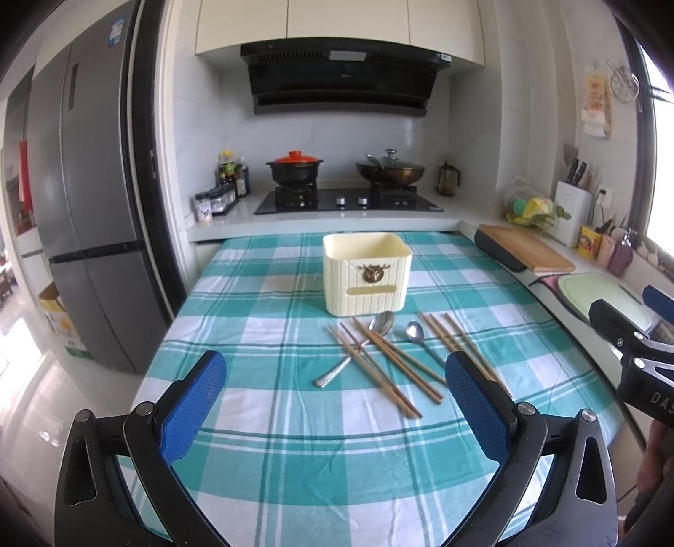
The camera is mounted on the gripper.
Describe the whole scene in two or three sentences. This is a kitchen seen from a gripper with blue-padded jaws, facing a table covered by a checked cloth with a cream container, chopsticks and spoons on it. Behind the table is a counter with cookware on a stove beneath a range hood. A tall refrigerator stands on the left, and a counter with cutting boards and other kitchen items runs along the right by a window.
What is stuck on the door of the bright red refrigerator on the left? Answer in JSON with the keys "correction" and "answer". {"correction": "The refrigerator is grey, not bright red.", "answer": "A small blue and white sticker is near the top of its door."}
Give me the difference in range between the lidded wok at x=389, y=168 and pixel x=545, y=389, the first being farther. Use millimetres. Approximately 650 mm
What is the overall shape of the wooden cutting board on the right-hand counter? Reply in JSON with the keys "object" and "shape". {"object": "wooden cutting board", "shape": "rectangular"}
